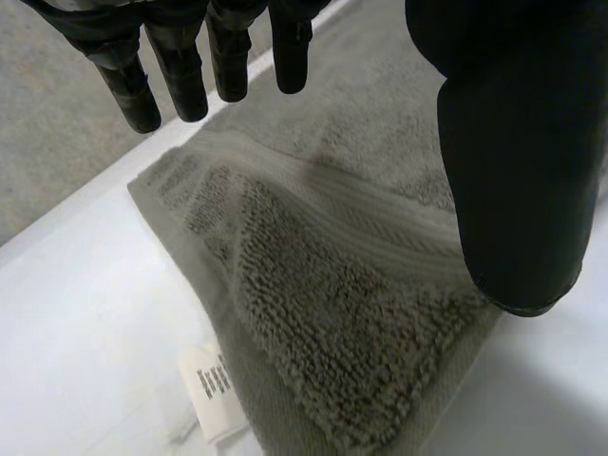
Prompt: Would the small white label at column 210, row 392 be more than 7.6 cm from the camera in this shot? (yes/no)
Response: yes

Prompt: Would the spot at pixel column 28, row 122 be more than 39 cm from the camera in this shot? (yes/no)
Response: yes

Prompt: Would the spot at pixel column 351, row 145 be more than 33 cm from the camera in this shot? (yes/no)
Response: no

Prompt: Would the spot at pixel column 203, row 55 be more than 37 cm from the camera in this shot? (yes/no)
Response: yes

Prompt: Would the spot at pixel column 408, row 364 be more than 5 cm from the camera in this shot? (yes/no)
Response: yes

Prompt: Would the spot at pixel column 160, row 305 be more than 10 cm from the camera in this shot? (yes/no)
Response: yes

